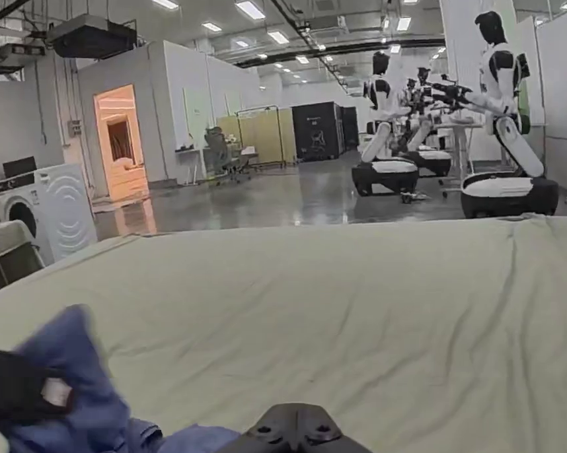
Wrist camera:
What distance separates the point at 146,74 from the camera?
~6.90 meters
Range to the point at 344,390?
~0.42 meters
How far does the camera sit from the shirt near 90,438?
~0.25 meters
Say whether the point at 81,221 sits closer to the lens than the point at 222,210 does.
yep
